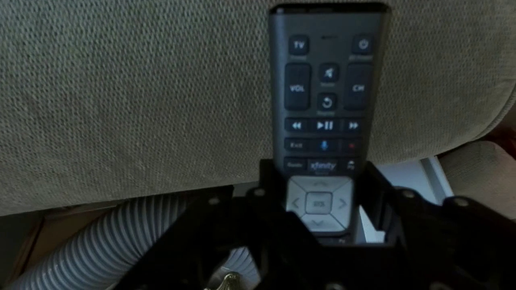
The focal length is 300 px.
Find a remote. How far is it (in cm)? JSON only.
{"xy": [328, 36], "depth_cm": 11.6}
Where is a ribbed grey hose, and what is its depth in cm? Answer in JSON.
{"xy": [88, 264], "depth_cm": 51.4}
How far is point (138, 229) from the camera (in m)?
0.527
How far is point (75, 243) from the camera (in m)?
0.530
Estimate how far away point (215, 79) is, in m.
0.198
